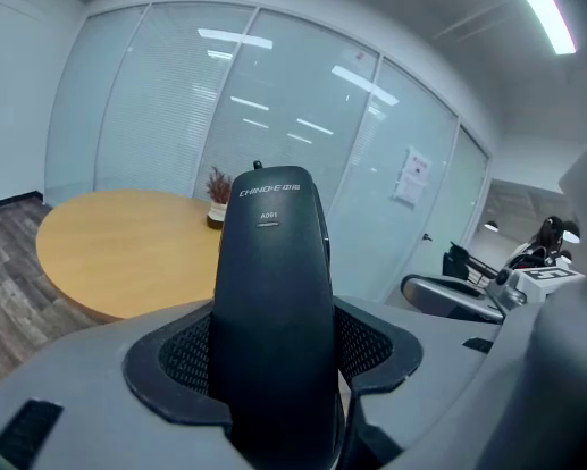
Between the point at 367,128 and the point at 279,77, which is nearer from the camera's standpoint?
the point at 279,77

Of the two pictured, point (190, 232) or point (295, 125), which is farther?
point (295, 125)

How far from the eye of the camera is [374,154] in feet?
4.039

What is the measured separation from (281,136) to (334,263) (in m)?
1.150

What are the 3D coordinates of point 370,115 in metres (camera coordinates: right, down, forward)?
(0.628, -0.907, 1.106)

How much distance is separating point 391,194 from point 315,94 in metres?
1.020

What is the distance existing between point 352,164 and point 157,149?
1.512m

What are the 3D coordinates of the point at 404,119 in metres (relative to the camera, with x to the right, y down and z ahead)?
(0.977, -0.938, 1.153)

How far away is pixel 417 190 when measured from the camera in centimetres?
141.3

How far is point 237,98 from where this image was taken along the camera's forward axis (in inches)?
36.48

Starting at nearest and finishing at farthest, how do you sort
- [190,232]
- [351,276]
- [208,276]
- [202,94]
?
[208,276], [190,232], [202,94], [351,276]

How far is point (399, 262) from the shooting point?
5.550 feet

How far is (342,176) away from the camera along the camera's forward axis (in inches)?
49.66

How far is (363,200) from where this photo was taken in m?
1.364

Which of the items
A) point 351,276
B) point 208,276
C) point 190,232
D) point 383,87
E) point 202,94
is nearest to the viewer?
point 208,276

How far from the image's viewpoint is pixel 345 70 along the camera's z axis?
3.111ft

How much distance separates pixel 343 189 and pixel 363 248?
589mm

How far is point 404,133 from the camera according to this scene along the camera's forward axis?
1.198 m

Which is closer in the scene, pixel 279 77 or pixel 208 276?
pixel 208 276

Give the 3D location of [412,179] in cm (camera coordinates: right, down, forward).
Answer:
(109.0, -46.7, 136.6)

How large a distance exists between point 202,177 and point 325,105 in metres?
1.053

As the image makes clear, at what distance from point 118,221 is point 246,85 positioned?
115.5 cm

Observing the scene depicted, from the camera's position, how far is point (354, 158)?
48.00 inches
